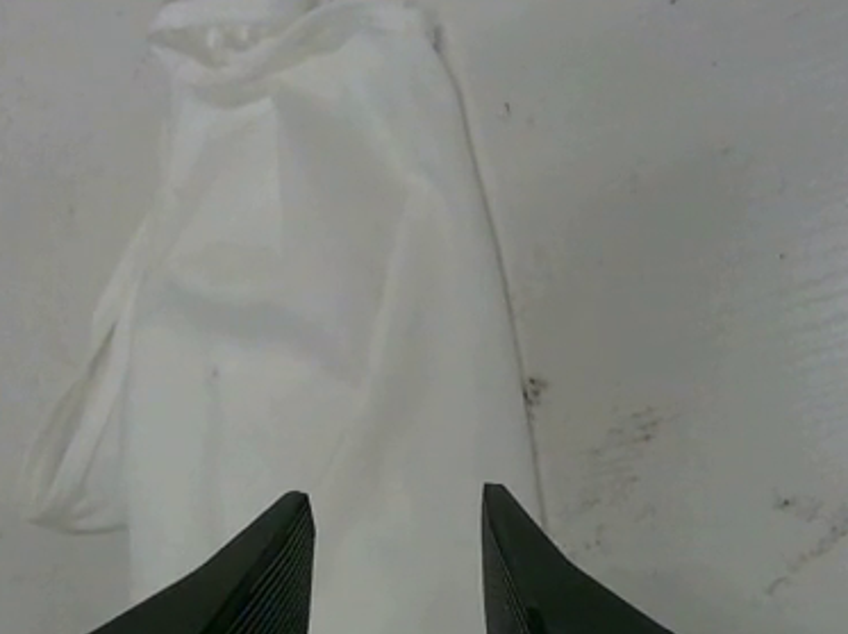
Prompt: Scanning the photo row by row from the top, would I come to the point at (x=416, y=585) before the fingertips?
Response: no

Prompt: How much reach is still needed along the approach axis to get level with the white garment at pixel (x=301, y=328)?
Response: 11.3 cm

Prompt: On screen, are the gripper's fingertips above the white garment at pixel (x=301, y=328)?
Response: no

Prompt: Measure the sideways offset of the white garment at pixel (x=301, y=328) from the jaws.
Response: left by 3.3 cm

